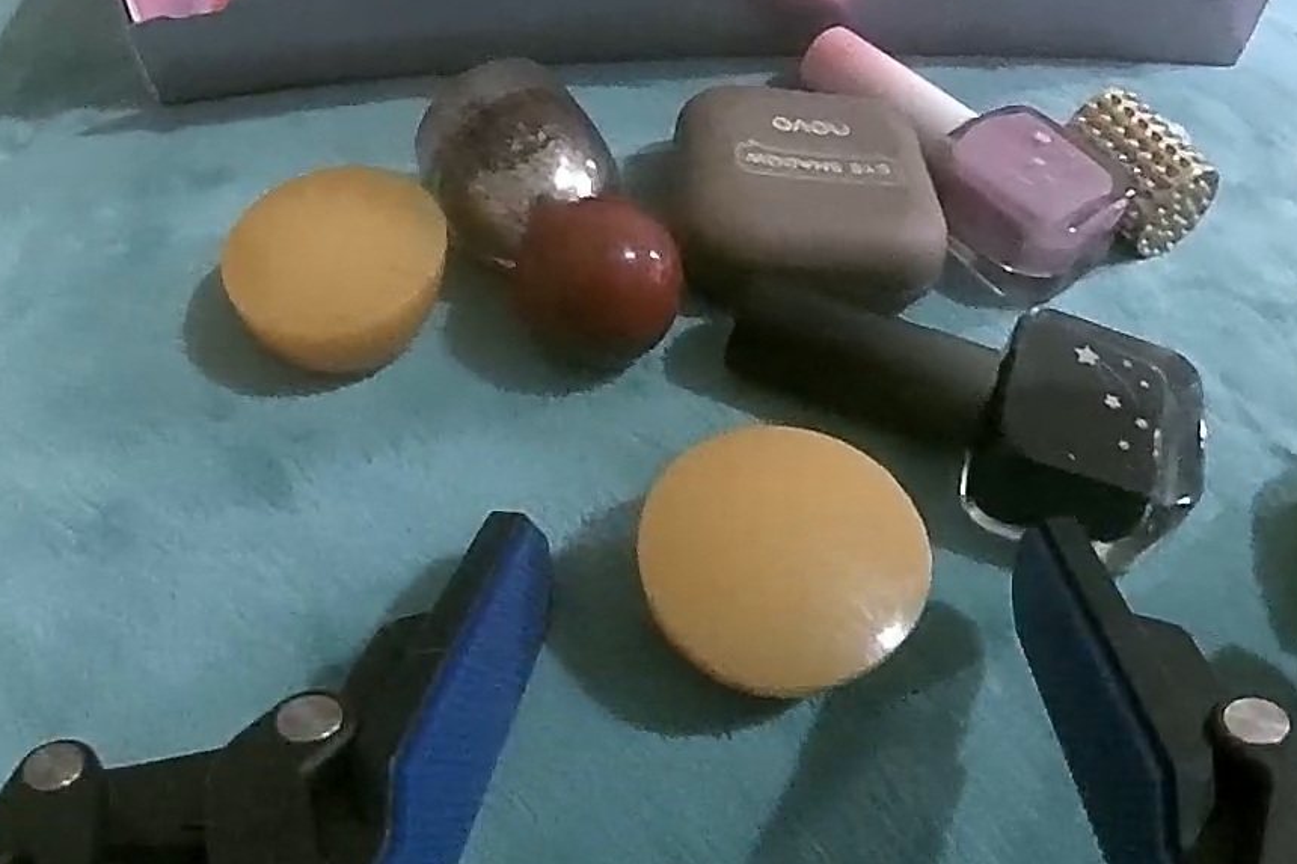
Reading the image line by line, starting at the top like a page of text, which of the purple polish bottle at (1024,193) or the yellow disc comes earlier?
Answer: the purple polish bottle
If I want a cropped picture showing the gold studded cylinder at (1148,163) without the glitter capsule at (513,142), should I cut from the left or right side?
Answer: left
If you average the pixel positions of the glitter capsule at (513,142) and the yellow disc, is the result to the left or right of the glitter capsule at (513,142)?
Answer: right
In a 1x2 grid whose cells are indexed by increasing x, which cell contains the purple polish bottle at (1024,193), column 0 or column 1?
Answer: column 1
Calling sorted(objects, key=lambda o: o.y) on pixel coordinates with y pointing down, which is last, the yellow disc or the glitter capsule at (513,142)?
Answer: the yellow disc
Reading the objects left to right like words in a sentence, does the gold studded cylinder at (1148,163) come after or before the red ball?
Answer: after
